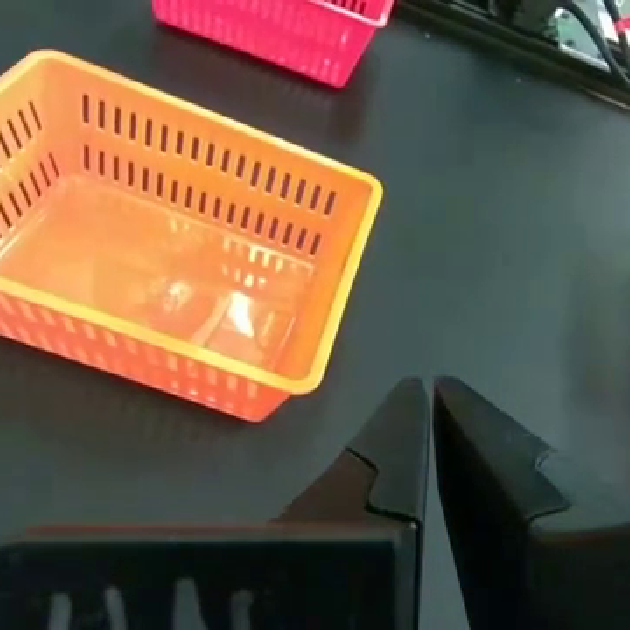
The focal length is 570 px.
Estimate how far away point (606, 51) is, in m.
0.459
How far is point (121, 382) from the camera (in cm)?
22.2
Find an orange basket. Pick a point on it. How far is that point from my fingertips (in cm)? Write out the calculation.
Where the fingertips would meet: pixel (442, 413), depth ≈ 10.9 cm
Orange basket: pixel (107, 226), depth ≈ 25.8 cm
Forward = object depth - fingertip depth = 25.8 - 10.9 = 14.9 cm
Right of the fingertips ≈ -13.8 cm
Down from the fingertips ≈ -5.9 cm
Total distance = √(forward² + right² + down²) = √(14.9² + (-13.8)² + (-5.9)²) = 21.1 cm
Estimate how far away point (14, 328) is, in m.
0.204
